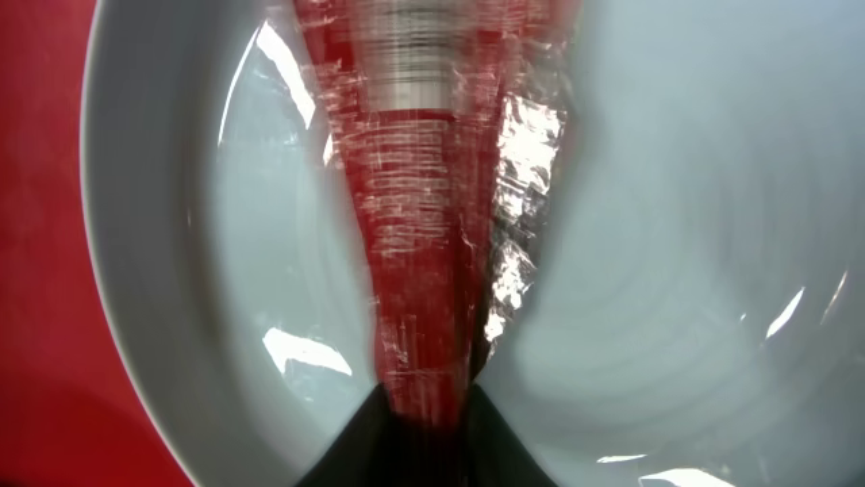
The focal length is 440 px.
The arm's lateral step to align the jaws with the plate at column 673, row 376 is 5 centimetres to the right.
